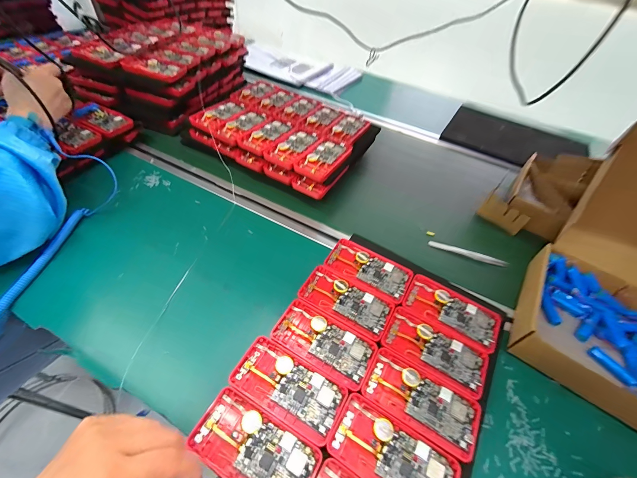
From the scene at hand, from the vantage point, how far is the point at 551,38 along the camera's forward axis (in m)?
1.002

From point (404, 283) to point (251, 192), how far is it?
0.323 m

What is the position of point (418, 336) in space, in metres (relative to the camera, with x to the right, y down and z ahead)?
(0.126, 0.123, 0.362)

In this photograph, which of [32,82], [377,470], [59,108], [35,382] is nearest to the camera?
[377,470]

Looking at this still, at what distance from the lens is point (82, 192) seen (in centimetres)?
51.4

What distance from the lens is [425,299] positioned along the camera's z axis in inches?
15.72

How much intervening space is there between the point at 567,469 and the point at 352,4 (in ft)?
7.177

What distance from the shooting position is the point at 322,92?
2.816ft

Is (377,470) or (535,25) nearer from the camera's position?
(377,470)

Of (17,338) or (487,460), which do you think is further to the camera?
(17,338)

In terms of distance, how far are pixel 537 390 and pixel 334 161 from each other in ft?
1.437

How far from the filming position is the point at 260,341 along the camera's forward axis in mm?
345

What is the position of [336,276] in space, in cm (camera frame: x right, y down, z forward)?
(2.6, 5.3, 41.3)

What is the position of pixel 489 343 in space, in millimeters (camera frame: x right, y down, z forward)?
(218, 132, 365)

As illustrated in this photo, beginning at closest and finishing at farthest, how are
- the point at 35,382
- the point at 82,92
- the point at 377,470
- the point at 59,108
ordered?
the point at 377,470
the point at 59,108
the point at 82,92
the point at 35,382

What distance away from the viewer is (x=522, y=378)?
0.358 m

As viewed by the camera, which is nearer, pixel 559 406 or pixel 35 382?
pixel 559 406

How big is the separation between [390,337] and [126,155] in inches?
23.90

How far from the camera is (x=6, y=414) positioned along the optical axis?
904 millimetres

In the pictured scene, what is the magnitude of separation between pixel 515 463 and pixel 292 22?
7.689 feet

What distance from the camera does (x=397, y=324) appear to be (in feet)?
1.221

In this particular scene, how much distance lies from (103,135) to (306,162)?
0.401m

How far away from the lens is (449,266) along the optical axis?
0.547 m
